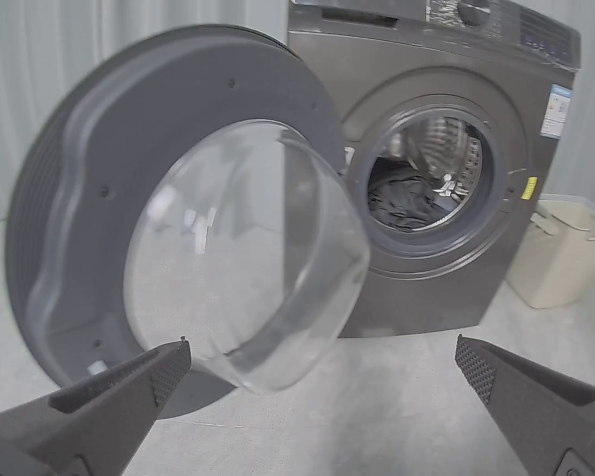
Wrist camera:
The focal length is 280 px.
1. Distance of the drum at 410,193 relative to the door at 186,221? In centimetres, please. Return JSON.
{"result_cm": 60.9}
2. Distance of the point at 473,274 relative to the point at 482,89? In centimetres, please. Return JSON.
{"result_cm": 44.3}
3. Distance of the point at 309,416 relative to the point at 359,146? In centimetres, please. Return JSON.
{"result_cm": 57.8}
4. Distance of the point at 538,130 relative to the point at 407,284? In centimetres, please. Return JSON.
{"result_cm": 44.9}
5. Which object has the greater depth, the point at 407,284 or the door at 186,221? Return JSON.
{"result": "point at 407,284"}
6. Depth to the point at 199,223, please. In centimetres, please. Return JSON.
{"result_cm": 21.0}
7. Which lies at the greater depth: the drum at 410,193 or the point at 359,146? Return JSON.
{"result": "drum at 410,193"}
